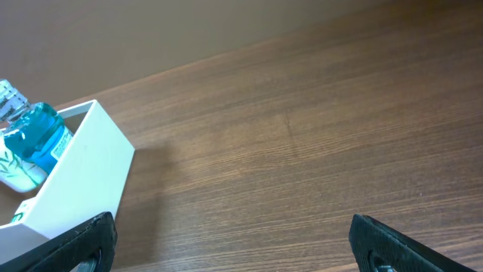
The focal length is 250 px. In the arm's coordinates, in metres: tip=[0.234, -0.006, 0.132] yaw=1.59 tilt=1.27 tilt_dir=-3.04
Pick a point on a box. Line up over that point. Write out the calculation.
Box: at (84, 181)
Going straight down, the gripper lands: below the picture
Offset right in the picture ≈ -0.200 m
Offset up in the picture ≈ 0.117 m
Picture right, in the arm's axes = (cos(yaw), sin(yaw)) = (cos(1.59), sin(1.59)) = (-0.019, 1.000)
Picture up, in the arm's axes = (-sin(yaw), cos(yaw)) = (-1.000, -0.019)
Move = offset right · picture right + offset up · picture up = -0.200 · (-0.019, 1.000) + 0.117 · (-1.000, -0.019) = (-0.113, -0.202) m
Target = tip + move = (0.234, -0.006) + (-0.113, -0.202) = (0.121, -0.208) m
Length of the move = √((-0.113)² + (-0.202)²) = 0.231 m
Lined up already (within 0.02 m)? 0.231 ≥ 0.02, so no
